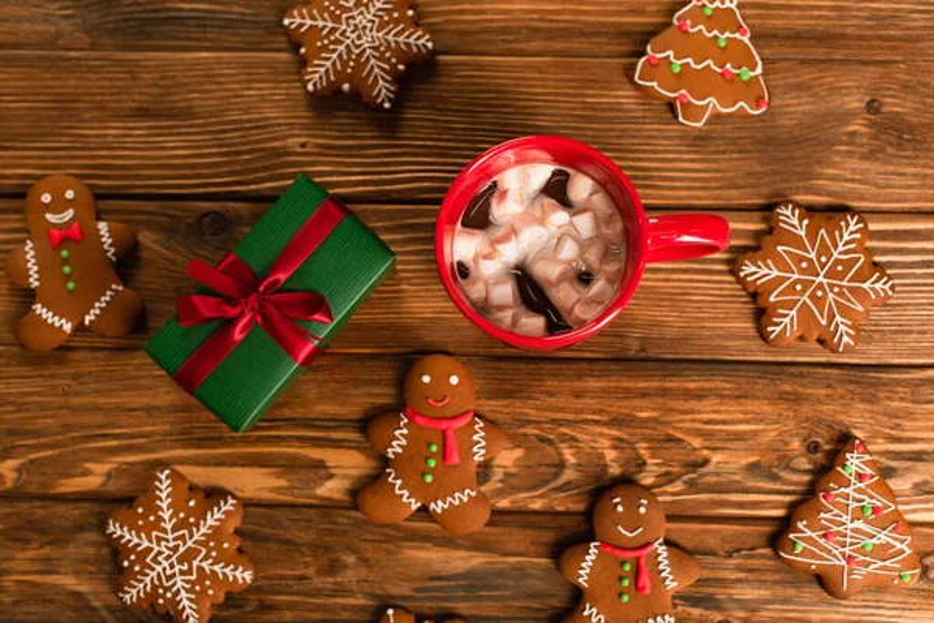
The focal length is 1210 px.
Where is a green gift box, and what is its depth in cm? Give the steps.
Pixel: (271, 304)
Endpoints: (190, 391), (352, 214)
Size in pixels = √((352 - 190)² + (391 - 214)²) = 240 px
Actual size ≈ 10.3 cm
Depth = focal length × actual size / size in pixels = 1210 × 10.3 / 240 = 51.9 cm
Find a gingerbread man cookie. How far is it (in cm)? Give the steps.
Pixel: (433, 450)
Endpoints: (431, 516), (447, 357)
Size in pixels = √((447 - 431)² + (516 - 357)²) = 160 px
Actual size ≈ 7.2 cm
Depth = focal length × actual size / size in pixels = 1210 × 7.2 / 160 = 54.5 cm
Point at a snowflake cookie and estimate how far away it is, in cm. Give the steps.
Pixel: (814, 278)
Endpoints: (768, 235), (860, 321)
Size in pixels = √((860 - 768)² + (321 - 235)²) = 126 px
Actual size ≈ 5.7 cm
Depth = focal length × actual size / size in pixels = 1210 × 5.7 / 126 = 54.7 cm
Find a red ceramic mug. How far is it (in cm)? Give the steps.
Pixel: (628, 204)
Endpoints: (438, 220), (727, 239)
Size in pixels = √((727 - 438)² + (239 - 220)²) = 290 px
Actual size ≈ 11.9 cm
Depth = focal length × actual size / size in pixels = 1210 × 11.9 / 290 = 49.7 cm
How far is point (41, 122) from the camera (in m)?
0.57
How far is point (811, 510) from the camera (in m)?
0.55
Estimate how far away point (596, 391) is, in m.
0.56
